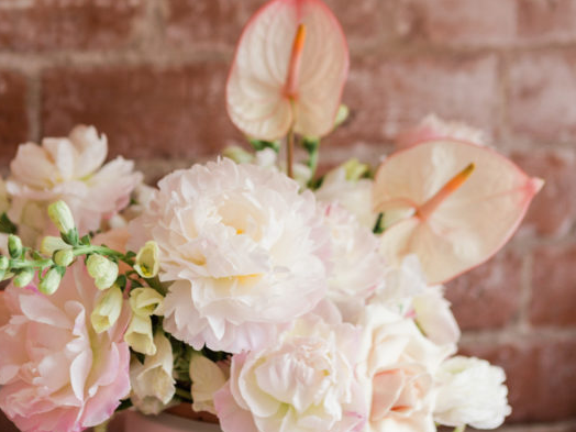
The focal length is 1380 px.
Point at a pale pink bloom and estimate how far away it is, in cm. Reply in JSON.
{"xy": [234, 253], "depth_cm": 93.0}
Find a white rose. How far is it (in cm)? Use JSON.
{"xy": [294, 395], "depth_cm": 93.8}
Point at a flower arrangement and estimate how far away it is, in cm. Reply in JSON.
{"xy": [247, 274], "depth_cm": 93.2}
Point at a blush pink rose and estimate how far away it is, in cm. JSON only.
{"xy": [52, 354], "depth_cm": 94.9}
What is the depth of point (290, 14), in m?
1.088
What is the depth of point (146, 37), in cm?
133.8
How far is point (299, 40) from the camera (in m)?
1.069
